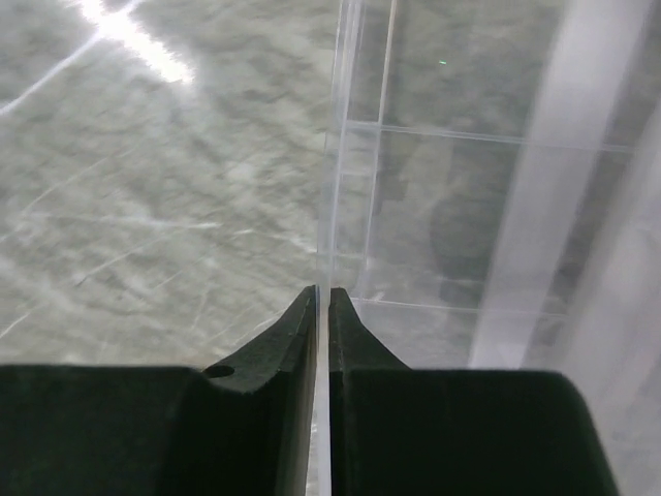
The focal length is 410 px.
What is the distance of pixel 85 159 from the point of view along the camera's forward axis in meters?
0.172

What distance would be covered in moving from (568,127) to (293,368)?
0.470ft

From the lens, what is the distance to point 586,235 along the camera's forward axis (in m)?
0.179

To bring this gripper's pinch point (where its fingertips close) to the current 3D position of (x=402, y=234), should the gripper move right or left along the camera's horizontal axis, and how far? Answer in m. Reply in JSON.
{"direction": "right", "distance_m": 0.034}

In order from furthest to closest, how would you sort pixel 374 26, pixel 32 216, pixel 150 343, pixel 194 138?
pixel 150 343
pixel 32 216
pixel 194 138
pixel 374 26

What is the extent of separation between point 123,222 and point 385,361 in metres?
0.156

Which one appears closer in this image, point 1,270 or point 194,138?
point 194,138

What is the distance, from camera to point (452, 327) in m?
0.211

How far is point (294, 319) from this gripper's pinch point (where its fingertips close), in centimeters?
4.3

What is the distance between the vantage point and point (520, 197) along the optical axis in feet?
0.563

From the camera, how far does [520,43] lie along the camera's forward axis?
0.142 m

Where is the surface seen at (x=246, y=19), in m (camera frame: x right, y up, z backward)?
(-0.033, 0.080, -0.142)

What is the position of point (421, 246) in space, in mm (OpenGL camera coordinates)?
(38, 0, -186)

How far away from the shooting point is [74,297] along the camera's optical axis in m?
0.212

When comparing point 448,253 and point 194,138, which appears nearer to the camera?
point 194,138

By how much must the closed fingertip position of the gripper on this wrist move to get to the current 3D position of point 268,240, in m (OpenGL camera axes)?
(-0.027, 0.021, -0.039)

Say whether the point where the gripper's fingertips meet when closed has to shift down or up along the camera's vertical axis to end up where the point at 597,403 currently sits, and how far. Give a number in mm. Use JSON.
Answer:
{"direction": "down", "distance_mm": 76}

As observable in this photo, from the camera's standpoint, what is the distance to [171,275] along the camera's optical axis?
202mm

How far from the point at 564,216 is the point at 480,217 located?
0.036 meters

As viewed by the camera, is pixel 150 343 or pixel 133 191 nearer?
pixel 133 191

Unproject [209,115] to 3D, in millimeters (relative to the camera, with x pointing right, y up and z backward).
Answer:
(-51, 52, -160)

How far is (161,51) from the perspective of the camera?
14.9 centimetres

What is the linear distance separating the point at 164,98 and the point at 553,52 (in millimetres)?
145

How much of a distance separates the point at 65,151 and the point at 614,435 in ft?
1.101

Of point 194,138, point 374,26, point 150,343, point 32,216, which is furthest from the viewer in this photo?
point 150,343

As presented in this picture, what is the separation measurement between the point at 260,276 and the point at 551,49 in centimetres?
15.2

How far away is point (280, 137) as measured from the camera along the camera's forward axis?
163mm
